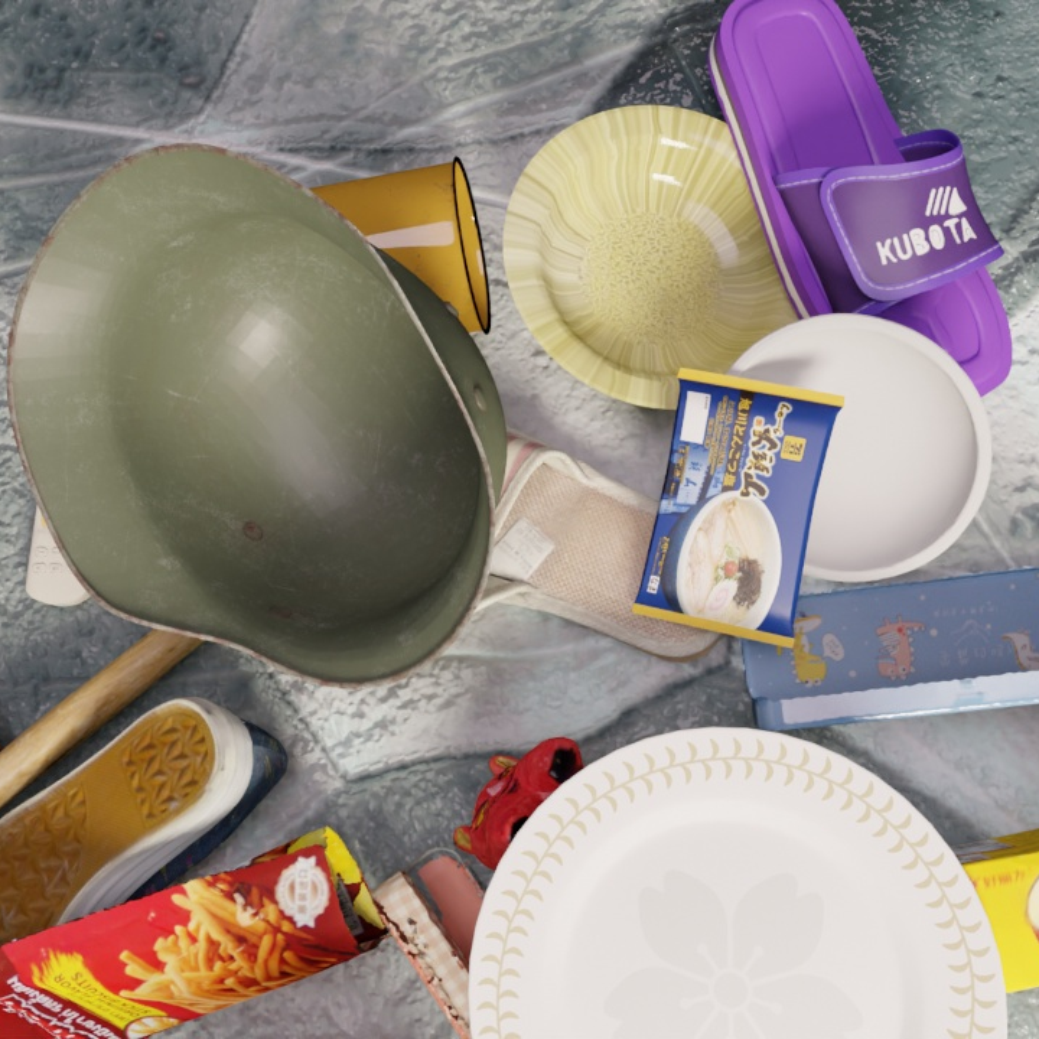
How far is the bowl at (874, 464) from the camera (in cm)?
71.9
